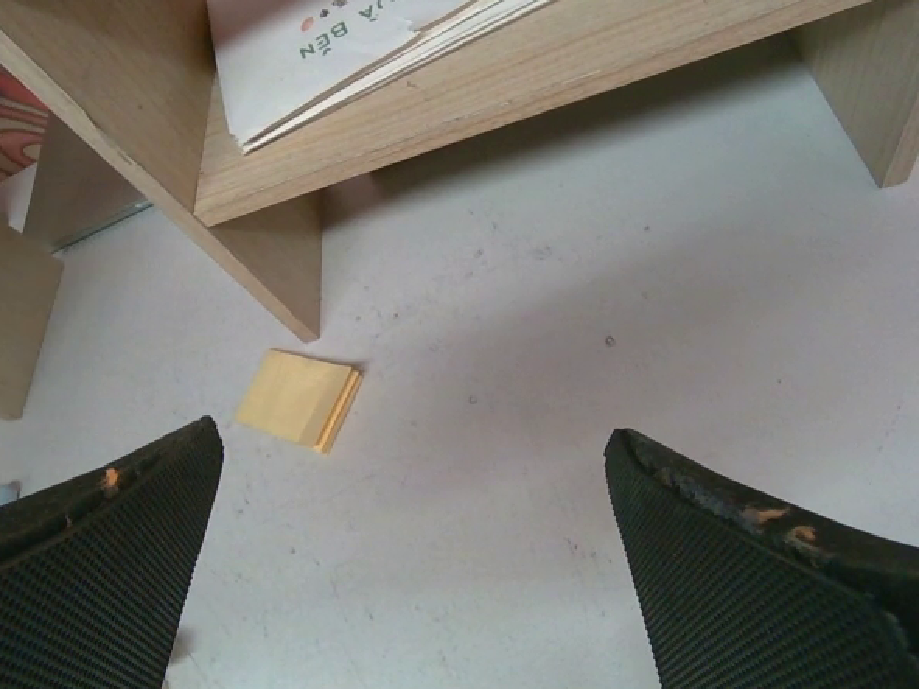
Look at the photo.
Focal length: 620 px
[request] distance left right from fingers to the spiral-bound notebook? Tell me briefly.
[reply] About 6 cm left, I think.
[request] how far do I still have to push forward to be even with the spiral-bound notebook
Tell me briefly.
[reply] 21 cm.
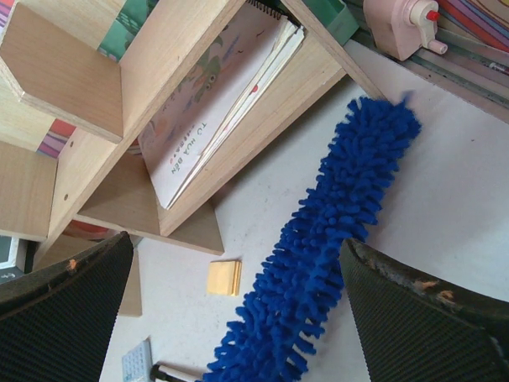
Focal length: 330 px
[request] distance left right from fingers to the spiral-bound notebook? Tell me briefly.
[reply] About 2 cm right, I think.
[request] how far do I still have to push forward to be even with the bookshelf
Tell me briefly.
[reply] 19 cm.
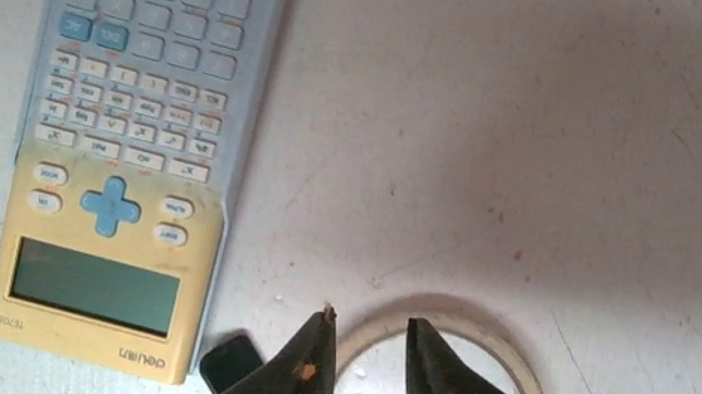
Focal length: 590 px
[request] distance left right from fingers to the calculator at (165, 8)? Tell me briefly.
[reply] About 7 cm left, I think.
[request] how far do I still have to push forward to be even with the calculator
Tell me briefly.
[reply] 11 cm.
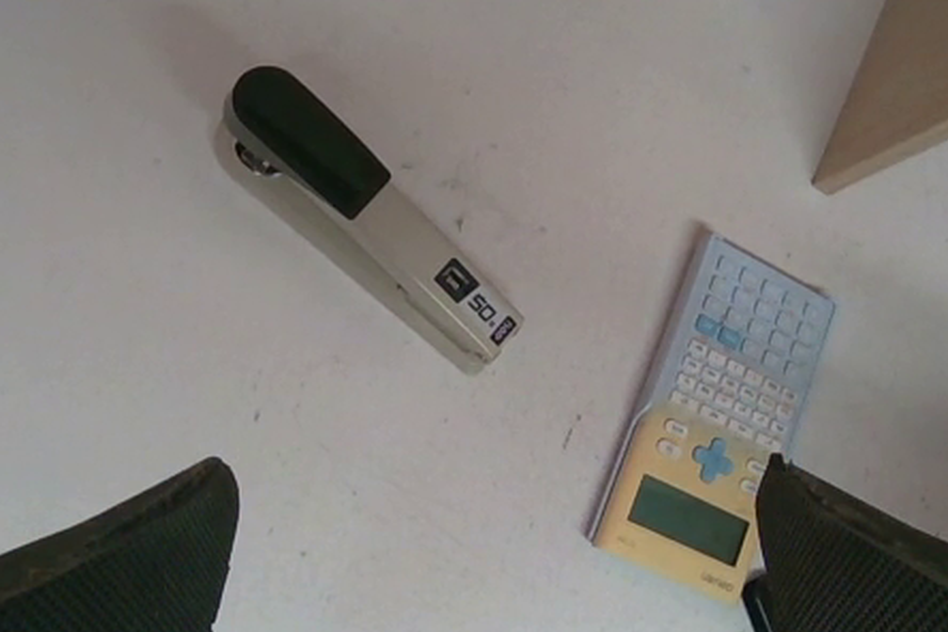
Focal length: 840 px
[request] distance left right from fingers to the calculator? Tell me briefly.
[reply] About 11 cm right, I think.
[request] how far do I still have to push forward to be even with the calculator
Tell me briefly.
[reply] 16 cm.
